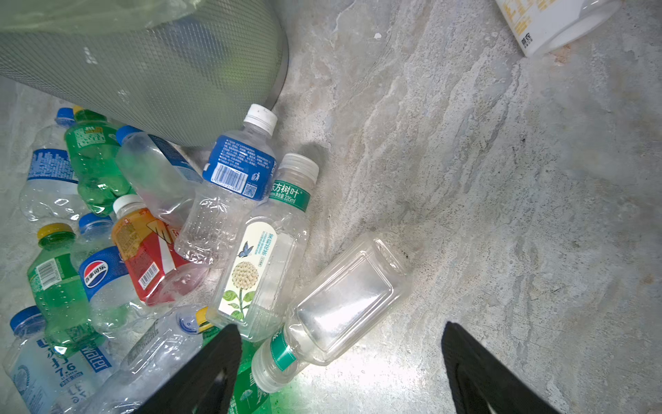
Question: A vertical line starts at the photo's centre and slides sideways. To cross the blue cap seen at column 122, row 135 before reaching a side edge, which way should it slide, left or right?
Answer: left

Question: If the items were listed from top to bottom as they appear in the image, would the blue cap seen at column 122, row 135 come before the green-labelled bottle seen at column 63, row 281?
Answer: yes

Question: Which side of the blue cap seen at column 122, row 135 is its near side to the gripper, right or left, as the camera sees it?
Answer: right

